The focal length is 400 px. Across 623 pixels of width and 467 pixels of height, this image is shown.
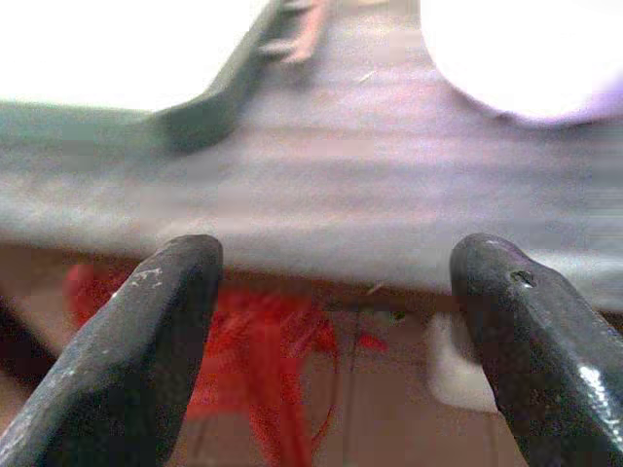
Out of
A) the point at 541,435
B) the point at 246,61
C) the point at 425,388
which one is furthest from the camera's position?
the point at 425,388

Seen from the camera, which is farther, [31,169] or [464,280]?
[31,169]

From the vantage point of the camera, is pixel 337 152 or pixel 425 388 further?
pixel 425 388

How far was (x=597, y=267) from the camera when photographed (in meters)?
0.134

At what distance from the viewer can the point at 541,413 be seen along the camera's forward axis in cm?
6.3

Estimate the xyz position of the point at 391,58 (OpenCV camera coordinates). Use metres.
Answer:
(0.050, -0.110, 0.247)

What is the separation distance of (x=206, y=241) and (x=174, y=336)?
0.096ft

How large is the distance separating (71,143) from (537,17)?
8.05 inches

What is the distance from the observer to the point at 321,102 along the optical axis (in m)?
0.210

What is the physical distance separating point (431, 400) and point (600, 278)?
77.4 centimetres

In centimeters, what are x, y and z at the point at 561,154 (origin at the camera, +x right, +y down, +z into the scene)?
(11.3, -3.6, 17.8)

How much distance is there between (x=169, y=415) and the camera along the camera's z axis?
6.8cm

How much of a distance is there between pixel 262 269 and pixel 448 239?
7.0 centimetres

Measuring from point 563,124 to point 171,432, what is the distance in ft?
0.683

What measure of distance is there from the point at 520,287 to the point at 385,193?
0.302 ft

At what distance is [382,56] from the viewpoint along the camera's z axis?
0.248 meters

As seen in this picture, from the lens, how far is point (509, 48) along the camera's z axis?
163 mm

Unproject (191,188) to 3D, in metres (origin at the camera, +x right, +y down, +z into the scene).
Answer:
(-0.050, -0.019, 0.165)

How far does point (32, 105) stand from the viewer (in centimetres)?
17.4

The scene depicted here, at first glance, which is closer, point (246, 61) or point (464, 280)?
point (464, 280)

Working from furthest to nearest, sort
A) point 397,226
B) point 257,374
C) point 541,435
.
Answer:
point 257,374 > point 397,226 > point 541,435

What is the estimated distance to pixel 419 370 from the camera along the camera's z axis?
0.851 metres

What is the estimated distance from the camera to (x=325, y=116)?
20.1cm
